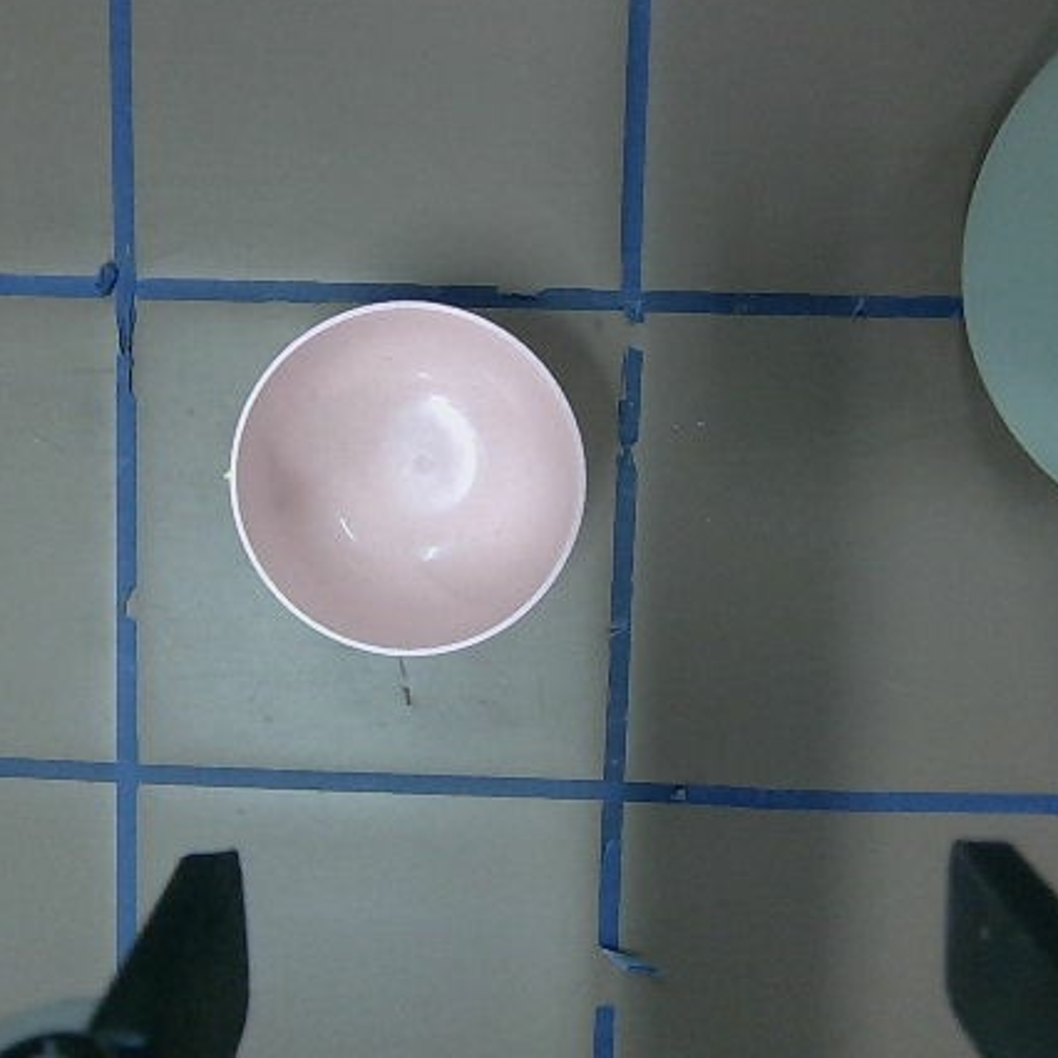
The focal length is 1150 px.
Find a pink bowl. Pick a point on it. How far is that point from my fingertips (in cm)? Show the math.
Where the fingertips would meet: pixel (587, 878), depth ≈ 16.0 cm
Pink bowl: pixel (406, 448), depth ≈ 53.9 cm
Ahead = object depth - fingertip depth = 53.9 - 16.0 = 37.9 cm
Right of the fingertips ≈ -5.7 cm
Down from the fingertips ≈ -6.4 cm
Total distance = √(ahead² + right² + down²) = √(37.9² + (-5.7)² + (-6.4)²) = 38.9 cm
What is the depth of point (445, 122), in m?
0.53
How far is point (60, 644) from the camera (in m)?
0.56
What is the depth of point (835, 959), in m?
0.57
